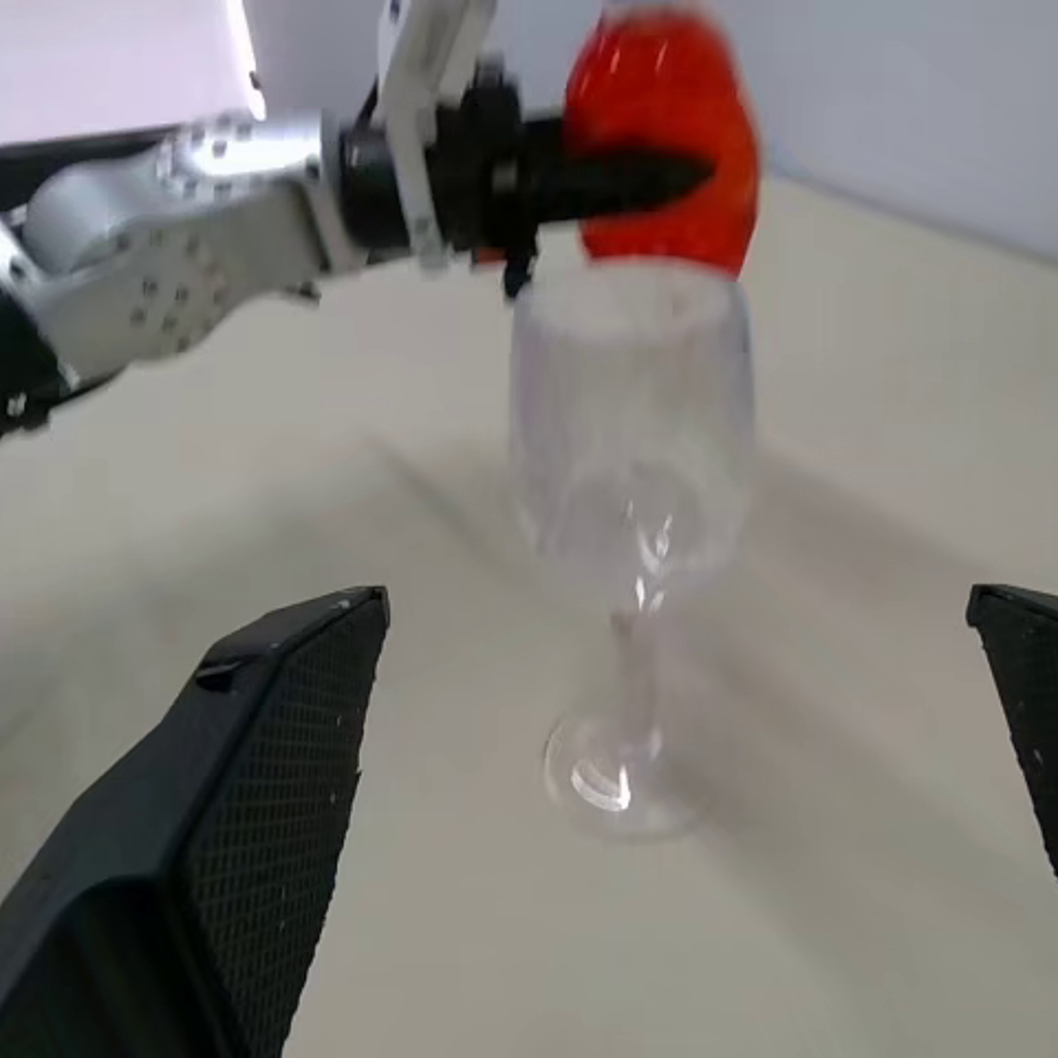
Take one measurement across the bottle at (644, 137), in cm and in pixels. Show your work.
Real size ≈ 7.2 cm
Edges: (569, 137), (754, 137)
Size in pixels = 754 - 569 = 185 px
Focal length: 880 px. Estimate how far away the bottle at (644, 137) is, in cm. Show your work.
Depth = focal length * real size / size in pixels = 880 * 7.2 / 185 = 34.2 cm
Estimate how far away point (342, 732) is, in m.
0.088
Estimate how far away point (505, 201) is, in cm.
31.9
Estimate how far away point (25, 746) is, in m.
0.337
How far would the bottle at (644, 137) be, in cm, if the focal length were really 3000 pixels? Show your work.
Depth = focal length * real size / size in pixels = 3000 * 7.2 / 185 = 116.8 cm
